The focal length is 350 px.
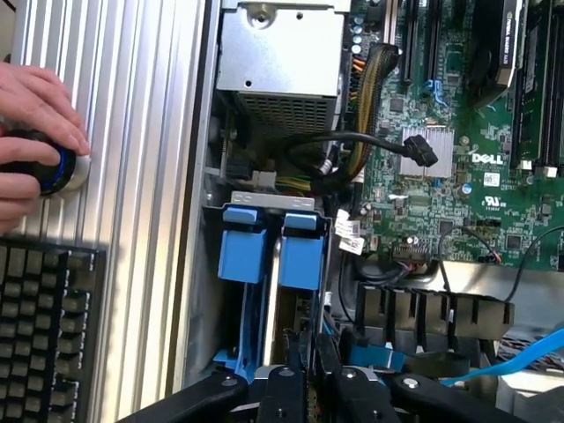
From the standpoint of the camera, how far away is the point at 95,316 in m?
0.345

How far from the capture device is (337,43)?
0.175 meters

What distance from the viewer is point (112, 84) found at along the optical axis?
1.204 feet

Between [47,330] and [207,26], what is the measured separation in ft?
1.024

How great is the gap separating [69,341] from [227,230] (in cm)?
24.3

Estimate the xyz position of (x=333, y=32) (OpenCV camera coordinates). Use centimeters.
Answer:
(2.6, -9.3, 17.5)

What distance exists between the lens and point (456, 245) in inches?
12.09

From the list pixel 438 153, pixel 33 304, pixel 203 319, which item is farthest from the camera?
pixel 33 304

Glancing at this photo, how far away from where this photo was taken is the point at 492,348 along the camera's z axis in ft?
0.751

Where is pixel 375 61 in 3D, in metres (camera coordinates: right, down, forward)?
(0.065, -0.106, 0.236)

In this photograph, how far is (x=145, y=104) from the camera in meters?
0.363

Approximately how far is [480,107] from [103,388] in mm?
443

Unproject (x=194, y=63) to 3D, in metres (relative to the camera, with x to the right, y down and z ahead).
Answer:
(-0.091, -0.159, 0.360)

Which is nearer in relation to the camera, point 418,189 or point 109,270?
point 418,189

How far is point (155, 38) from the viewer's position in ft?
1.197

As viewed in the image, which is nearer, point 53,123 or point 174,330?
point 174,330

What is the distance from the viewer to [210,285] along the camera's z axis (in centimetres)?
20.8

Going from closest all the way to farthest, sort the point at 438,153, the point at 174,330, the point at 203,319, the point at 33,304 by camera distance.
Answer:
the point at 174,330 → the point at 203,319 → the point at 438,153 → the point at 33,304

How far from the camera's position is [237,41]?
0.588 feet

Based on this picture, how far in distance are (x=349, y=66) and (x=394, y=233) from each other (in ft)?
0.497

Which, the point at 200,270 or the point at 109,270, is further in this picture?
the point at 109,270

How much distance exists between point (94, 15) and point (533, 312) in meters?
0.531

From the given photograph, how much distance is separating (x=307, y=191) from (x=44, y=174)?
25.6 centimetres
